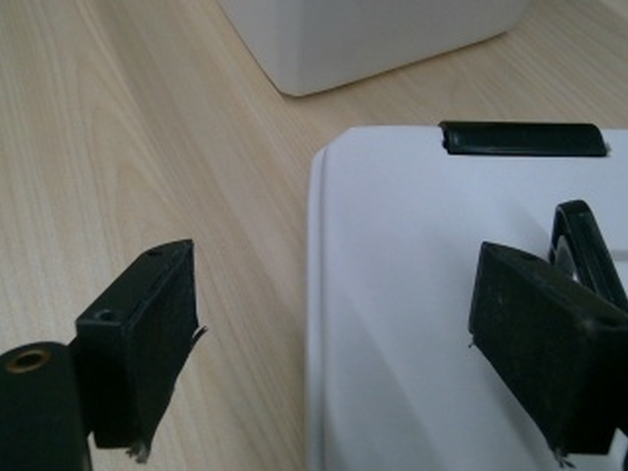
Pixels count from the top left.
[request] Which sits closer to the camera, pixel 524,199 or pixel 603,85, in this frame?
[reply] Pixel 524,199.
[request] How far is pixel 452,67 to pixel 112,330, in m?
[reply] 0.241 m.
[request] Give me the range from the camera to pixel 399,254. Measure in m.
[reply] 0.157 m.
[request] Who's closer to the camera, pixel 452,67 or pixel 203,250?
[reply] Pixel 203,250.
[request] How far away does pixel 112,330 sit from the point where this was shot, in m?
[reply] 0.067 m.
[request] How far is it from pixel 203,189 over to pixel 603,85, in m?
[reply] 0.231 m.
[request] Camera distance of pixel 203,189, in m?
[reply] 0.199 m.
